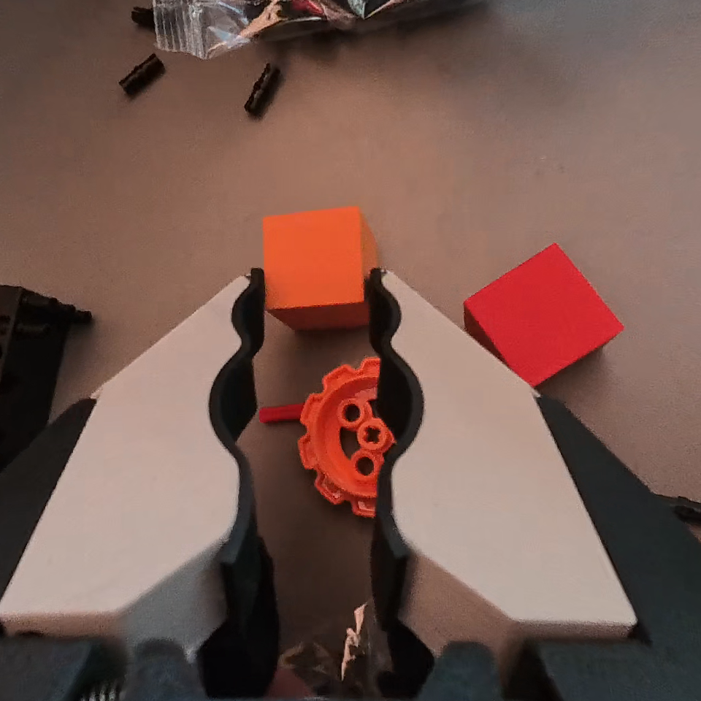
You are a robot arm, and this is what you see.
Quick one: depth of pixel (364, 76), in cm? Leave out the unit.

18.2

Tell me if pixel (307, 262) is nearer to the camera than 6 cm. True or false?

false

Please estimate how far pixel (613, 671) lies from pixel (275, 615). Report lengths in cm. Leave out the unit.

11.5

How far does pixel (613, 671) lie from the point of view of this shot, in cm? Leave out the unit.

6.1

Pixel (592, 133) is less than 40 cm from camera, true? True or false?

true

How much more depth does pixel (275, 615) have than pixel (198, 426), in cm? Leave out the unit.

7.1

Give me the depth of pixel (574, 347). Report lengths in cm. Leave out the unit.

13.4

